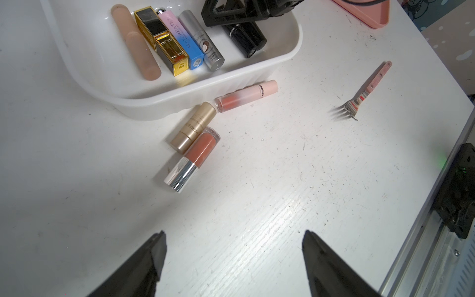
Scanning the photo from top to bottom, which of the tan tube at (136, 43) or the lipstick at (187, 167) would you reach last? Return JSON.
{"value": "the lipstick"}
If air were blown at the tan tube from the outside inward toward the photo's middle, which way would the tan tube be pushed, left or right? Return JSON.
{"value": "right"}
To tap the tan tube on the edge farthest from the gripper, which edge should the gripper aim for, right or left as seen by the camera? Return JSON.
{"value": "left"}
